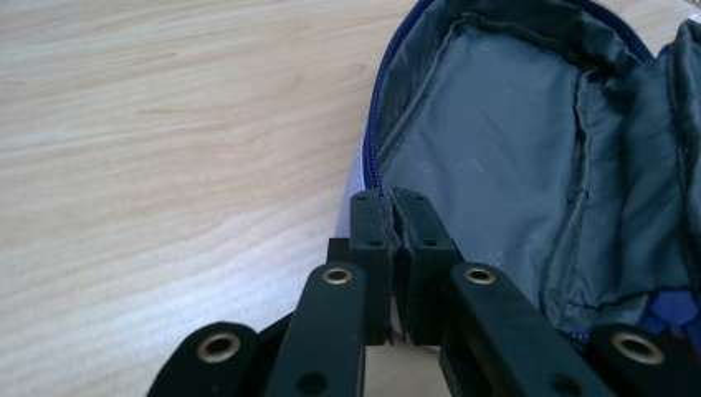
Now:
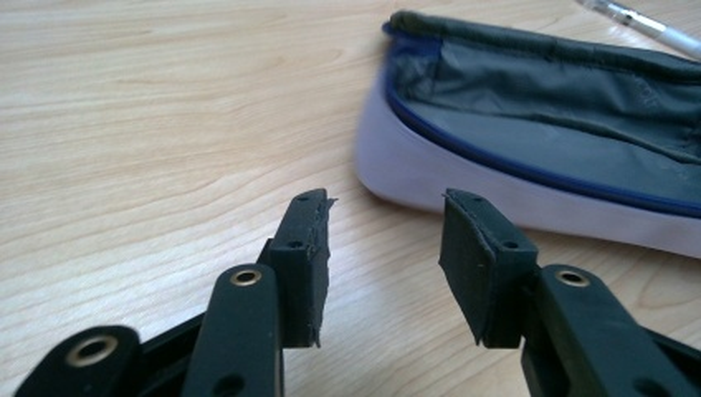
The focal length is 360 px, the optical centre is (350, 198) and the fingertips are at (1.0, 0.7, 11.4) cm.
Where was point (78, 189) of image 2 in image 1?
[94, 232]
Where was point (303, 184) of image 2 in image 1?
[308, 227]
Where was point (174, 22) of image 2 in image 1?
[199, 41]
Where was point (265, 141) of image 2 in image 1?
[274, 176]
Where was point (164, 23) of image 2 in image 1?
[190, 44]
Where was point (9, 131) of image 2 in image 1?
[41, 170]
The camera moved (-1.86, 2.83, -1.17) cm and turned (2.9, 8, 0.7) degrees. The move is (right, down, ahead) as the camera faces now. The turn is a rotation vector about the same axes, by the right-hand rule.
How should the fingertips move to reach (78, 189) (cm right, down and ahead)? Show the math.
Same point in image 1: (94, 232)
Lens distortion: small
Without the rotation = (94, 232) rotated by (-2.9, -8, -0.7) degrees = (8, 260)
Shift in y = 260 - 189 = 71 px
Pixels from centre = 260 - 198 = 62 px
Depth = (focal length * move down - pixels from centre * move ahead) / shift = (360 * 2.83 - 62 * (-1.17)) / 71 = (1018.8 - (-72.54)) / 71 = 1091.34 / 71 = 15.4 cm
Right of the camera ≈ -11.8 cm
Down from the camera ≈ -0.4 cm
From the fingertips = (right, down, depth) - fingertips = (-11.8, -0.4, 15.4) - (1.0, 0.7, 11.4) = (-12.8, -1.1, 4.0) cm
Would the fingertips close on that exact spot? no
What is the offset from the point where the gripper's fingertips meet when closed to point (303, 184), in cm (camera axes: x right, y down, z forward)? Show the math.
Same point in image 1: (308, 227)
Lens distortion: small
Without the rotation = (308, 227) rotated by (-2.9, -8, -0.7) degrees = (256, 247)
Shift in y = 247 - 184 = 63 px
Pixels from centre = 247 - 198 = 49 px
Depth = (focal length * move down - pixels from centre * move ahead) / shift = (360 * 2.83 - 49 * (-1.17)) / 63 = (1018.8 - (-57.33)) / 63 = 1076.13 / 63 = 17.1 cm
Right of the camera = (x - centre x) * depth / focal length = (303 - 350) * 17.1 / 360 = -2.2 cm
Down from the camera = (y - centre y) * depth / focal length = (184 - 198) * 17.1 / 360 = -0.7 cm
From the fingertips = (right, down, depth) - fingertips = (-2.2, -0.7, 17.1) - (1.0, 0.7, 11.4) = (-3.2, -1.4, 5.7) cm
Would the fingertips close on that exact spot? no
